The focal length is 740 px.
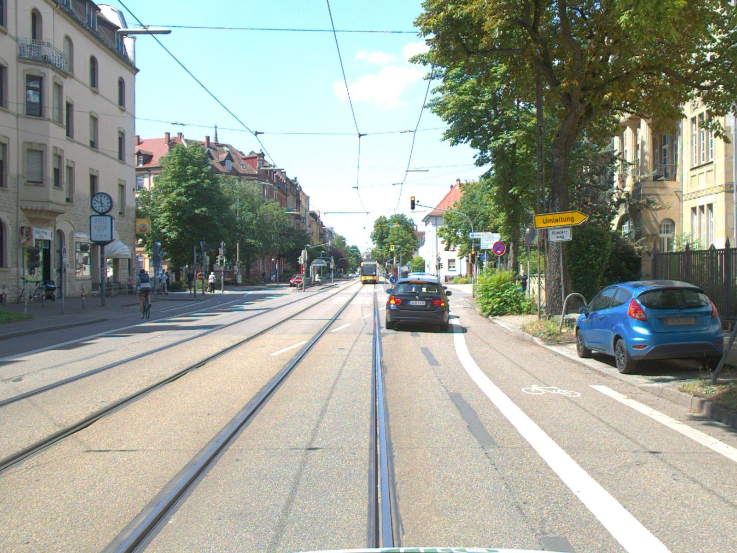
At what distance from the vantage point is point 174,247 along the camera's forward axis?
73.4 meters

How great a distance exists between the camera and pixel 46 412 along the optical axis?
8.57 m

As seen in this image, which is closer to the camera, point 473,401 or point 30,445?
point 30,445

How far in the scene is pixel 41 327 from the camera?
22.7 meters

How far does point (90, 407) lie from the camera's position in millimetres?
8741

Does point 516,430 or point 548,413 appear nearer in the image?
point 516,430

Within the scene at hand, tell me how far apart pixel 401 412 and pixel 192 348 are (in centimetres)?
836

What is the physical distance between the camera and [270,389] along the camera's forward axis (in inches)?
393

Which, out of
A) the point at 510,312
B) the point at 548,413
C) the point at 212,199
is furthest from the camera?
the point at 212,199

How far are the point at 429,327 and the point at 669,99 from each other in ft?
30.4

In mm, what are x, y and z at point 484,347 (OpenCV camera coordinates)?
(2512, 1461, 15995)

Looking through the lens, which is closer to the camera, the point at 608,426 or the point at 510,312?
the point at 608,426

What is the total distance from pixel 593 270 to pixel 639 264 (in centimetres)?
653

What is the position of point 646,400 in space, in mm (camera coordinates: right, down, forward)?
(3640, 1546, 9600)

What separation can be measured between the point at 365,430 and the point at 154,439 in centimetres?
198

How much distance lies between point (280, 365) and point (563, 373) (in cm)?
471

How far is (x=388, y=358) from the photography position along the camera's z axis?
538 inches

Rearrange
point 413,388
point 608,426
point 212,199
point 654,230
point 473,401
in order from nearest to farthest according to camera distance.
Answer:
point 608,426 < point 473,401 < point 413,388 < point 654,230 < point 212,199

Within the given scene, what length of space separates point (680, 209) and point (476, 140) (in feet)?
36.6

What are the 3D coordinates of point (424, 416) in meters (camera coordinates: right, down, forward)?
(0.60, 1.44, 7.99)

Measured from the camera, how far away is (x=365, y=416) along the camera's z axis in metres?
8.03

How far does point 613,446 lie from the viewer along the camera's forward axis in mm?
6730

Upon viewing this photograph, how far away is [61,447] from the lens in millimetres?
6776
